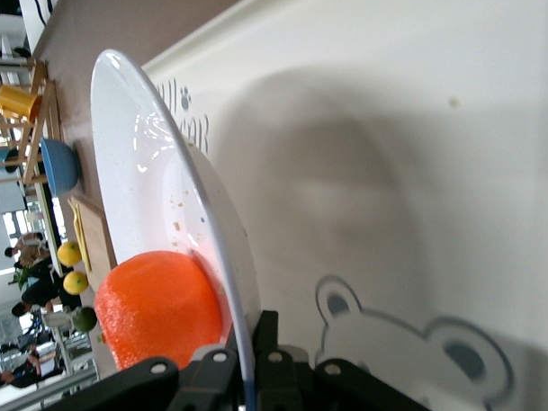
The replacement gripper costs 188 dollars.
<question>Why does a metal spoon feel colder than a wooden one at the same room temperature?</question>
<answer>Metal conducts heat away from your hand faster than wood does.</answer>
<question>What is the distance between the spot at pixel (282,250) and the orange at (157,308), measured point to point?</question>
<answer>8.0 centimeters</answer>
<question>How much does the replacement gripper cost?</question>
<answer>188 dollars</answer>
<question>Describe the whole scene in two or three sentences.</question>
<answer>The view is turned sideways and shows a white dish with a bright orange object in it, next to a black gripper and a pale surface printed with a cartoon face. Further back on the table are yellow and green fruits, a blue bowl and a yellow cup on a wooden rack. Several people are in the bright room behind.</answer>
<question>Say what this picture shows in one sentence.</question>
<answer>A black gripper is at the edge of a white dish that has a shiny orange object in it, above a pale surface with a cartoon animal drawn on it.</answer>
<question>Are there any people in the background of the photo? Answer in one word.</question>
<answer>Yes</answer>
